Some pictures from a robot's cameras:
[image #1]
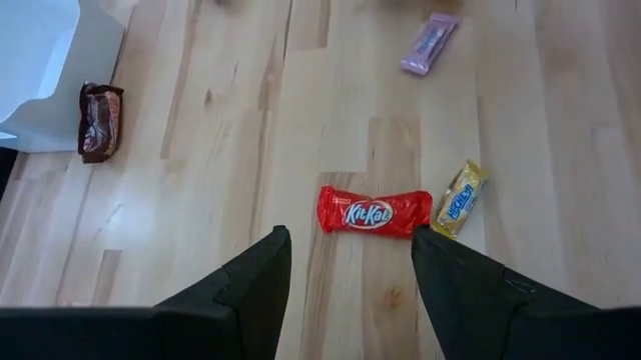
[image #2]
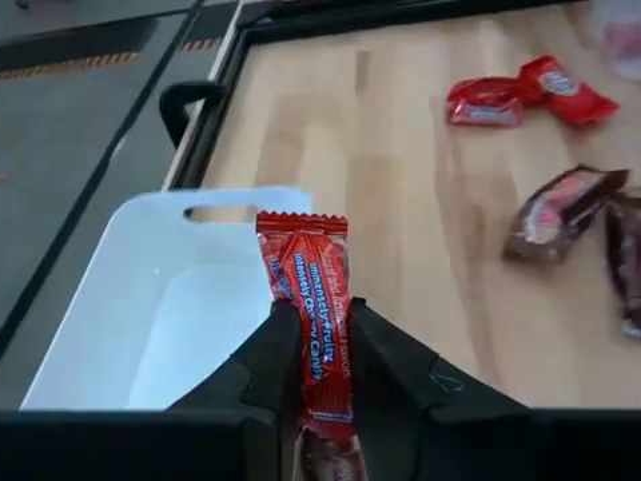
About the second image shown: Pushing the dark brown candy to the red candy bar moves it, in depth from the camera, closer
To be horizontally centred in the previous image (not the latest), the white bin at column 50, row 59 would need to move right.
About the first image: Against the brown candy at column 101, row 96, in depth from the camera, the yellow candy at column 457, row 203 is closer.
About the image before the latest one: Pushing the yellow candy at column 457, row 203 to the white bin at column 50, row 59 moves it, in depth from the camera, farther
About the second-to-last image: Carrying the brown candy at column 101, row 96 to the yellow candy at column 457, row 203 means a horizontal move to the right in the frame.
